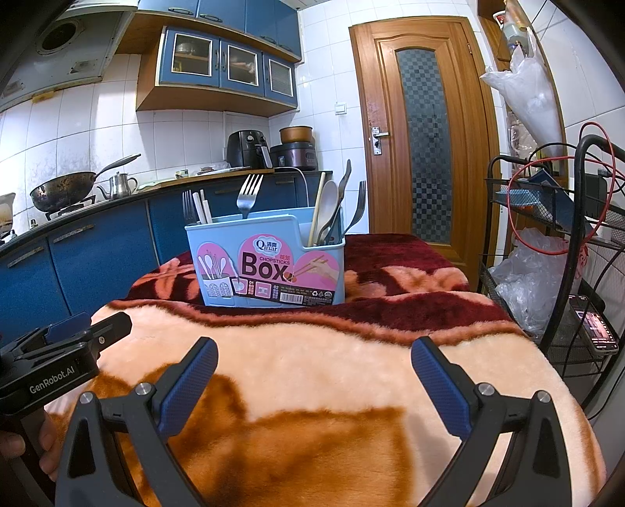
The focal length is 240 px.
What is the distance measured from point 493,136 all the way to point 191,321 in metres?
1.59

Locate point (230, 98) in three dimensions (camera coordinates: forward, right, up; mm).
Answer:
(1089, -492, 1023)

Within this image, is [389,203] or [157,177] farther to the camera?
[389,203]

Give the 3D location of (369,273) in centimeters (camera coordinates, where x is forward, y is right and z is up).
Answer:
(34.3, 8.2, -0.4)

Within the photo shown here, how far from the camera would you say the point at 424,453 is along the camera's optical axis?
0.10 m

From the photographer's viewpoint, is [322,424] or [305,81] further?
[305,81]

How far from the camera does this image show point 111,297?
566 millimetres

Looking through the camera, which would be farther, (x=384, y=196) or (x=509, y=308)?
(x=384, y=196)

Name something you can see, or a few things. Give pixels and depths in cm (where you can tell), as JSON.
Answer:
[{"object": "steel fork", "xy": [247, 195], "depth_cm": 30.0}, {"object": "tall light-blue plastic utensil box", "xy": [270, 265], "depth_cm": 26.0}, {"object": "wooden chopstick", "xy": [316, 207]}]

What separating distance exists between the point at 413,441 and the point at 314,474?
0.06 m

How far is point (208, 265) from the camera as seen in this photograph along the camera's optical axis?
0.27 meters

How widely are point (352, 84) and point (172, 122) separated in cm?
116.6

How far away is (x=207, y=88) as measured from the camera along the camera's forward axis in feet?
2.86

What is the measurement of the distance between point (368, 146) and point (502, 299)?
128.8 cm

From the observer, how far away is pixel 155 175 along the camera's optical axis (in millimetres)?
1025

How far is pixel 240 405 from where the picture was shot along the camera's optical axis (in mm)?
145

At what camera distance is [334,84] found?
128.3 cm

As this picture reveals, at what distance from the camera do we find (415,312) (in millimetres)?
233
